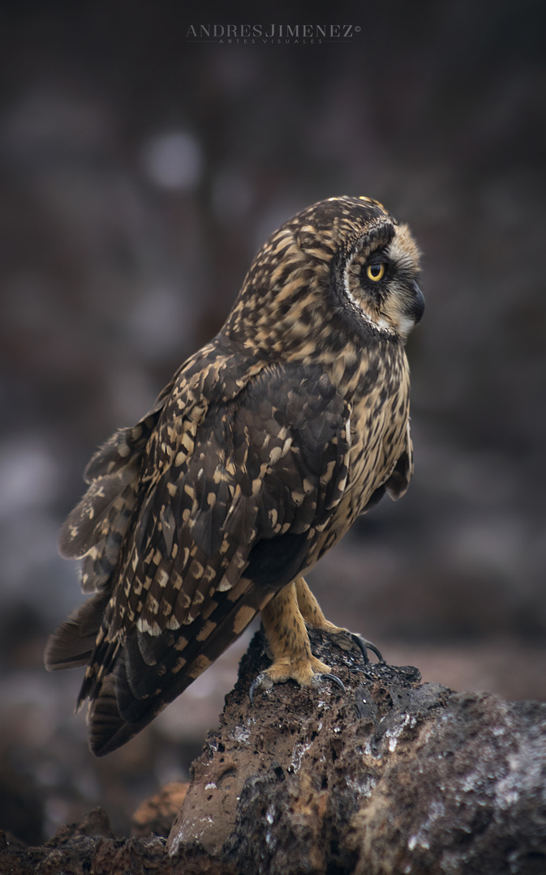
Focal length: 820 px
### Before I do anything, I need to know how wide the owl at (247, 472) is.
[1] 72 millimetres
[2] 137 millimetres
[2]

### In the real world, how long is the owl at (247, 472)?
[1] 360 millimetres
[2] 731 millimetres
[1]

### What's the camera depth reading for the owl at (247, 472)?
[1] 466 millimetres
[2] 806 millimetres
[3] 270 millimetres
[1]

